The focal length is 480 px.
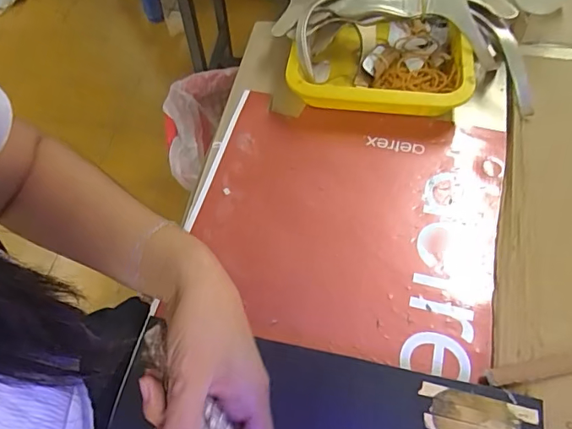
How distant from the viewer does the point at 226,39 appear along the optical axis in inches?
58.75

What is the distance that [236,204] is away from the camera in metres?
0.48

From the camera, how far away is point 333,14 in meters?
0.55

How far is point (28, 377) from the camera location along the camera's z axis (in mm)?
231

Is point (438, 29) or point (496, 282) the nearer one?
point (496, 282)

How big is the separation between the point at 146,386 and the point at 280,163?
0.29 m

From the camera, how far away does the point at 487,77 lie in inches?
21.86

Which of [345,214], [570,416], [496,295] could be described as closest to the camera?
[570,416]

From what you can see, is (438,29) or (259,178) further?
(438,29)

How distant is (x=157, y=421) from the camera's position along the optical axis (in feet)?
0.92

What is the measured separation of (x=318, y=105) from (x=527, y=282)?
26.9cm

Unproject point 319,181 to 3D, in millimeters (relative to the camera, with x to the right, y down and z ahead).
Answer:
(35, -35, 492)

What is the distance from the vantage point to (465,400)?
353 millimetres

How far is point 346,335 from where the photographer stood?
0.40 m

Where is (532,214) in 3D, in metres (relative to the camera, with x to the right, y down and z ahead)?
(0.232, -0.001, 0.455)

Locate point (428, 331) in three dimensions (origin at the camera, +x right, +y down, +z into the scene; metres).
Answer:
(0.120, 0.099, 0.405)

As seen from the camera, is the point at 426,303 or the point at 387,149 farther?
the point at 387,149

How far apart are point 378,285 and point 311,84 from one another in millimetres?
224

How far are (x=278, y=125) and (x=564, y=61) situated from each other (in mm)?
348

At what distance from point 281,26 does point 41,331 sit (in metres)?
0.44

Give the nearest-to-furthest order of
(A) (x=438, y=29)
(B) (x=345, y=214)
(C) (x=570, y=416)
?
(C) (x=570, y=416)
(B) (x=345, y=214)
(A) (x=438, y=29)

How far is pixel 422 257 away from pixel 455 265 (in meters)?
0.03

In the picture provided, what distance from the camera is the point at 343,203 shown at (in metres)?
0.47
